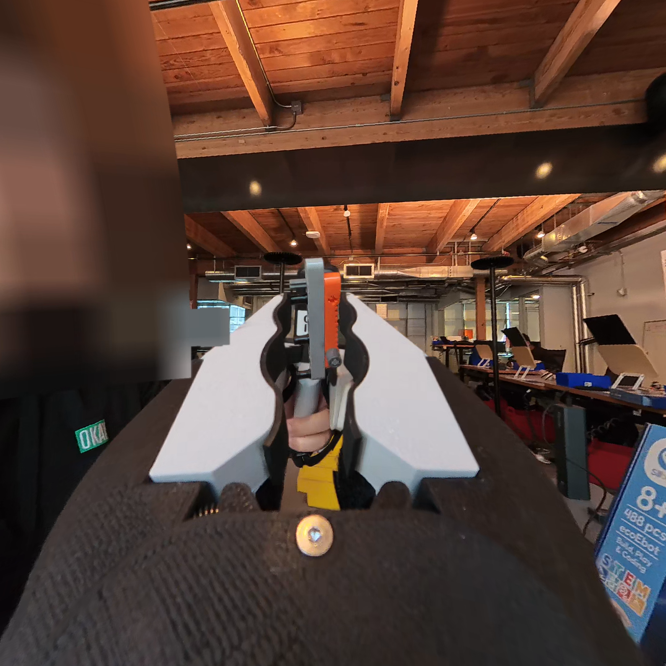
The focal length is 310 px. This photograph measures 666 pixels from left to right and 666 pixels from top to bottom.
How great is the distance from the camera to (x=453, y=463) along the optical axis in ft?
0.220

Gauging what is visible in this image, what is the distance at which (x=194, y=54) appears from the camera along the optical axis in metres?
2.497

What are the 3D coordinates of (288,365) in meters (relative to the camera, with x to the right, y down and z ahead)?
(-0.038, 0.028, 0.256)

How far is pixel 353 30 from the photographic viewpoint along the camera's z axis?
2.333 m

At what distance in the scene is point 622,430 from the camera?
2.696 metres

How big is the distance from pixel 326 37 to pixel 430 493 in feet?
10.933

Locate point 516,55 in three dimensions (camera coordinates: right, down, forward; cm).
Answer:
(153.3, -233.4, 257.9)

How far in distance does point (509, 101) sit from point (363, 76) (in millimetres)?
1366

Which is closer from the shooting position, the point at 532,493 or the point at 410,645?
the point at 410,645

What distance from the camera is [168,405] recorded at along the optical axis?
7.7cm

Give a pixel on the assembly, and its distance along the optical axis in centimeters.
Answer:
(322, 319), 15.1 centimeters

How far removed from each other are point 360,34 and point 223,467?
10.912 feet

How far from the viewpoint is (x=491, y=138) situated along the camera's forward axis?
9.312 feet

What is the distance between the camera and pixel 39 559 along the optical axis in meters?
0.050

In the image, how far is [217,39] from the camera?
237.9 centimetres

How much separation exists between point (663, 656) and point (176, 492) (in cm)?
38.9

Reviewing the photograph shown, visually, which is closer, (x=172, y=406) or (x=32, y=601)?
(x=32, y=601)

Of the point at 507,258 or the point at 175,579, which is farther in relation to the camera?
the point at 507,258
